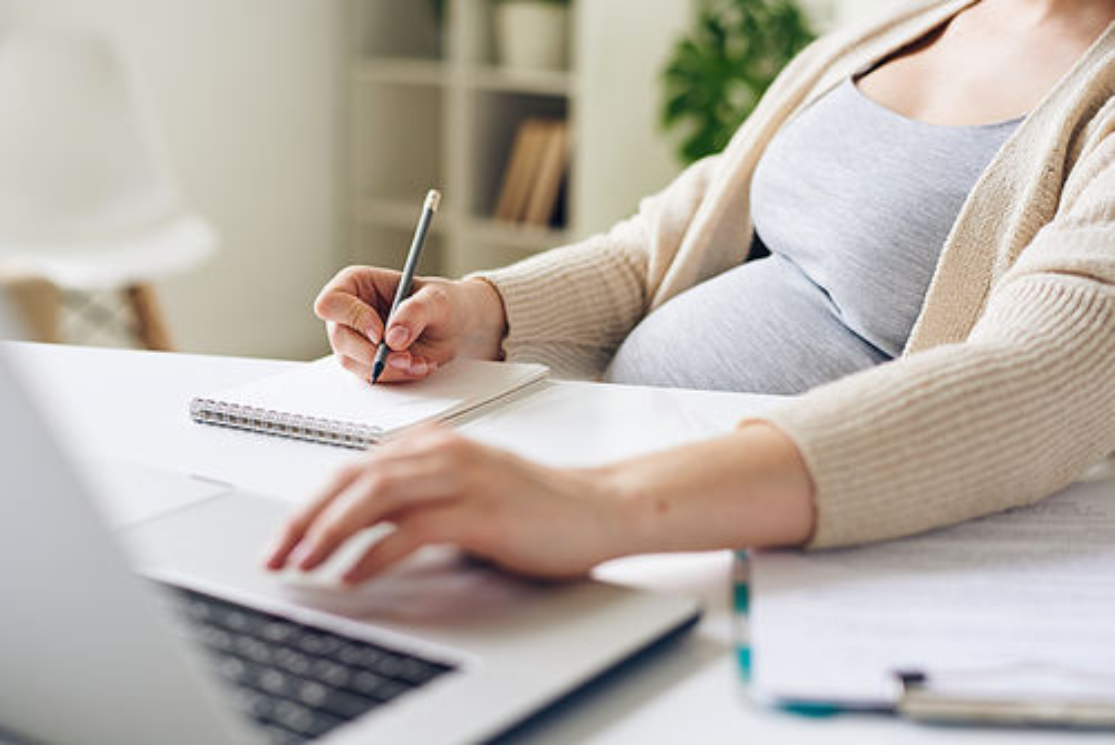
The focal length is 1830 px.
Query: If you measured straight from the spiral notebook at (360, 402) to the gray maternity top at (823, 253) with a ruler, what would you get in inches? Round it. Reply in plain English.
Result: I get 13 inches.
Query: Need the closer of the gray maternity top and the spiral notebook to the camera. Reply in plain English.
Result: The spiral notebook is in front.
